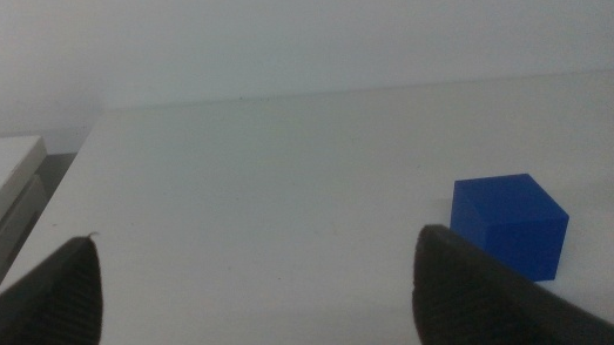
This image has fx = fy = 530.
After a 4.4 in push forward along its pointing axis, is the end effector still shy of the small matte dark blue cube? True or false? True
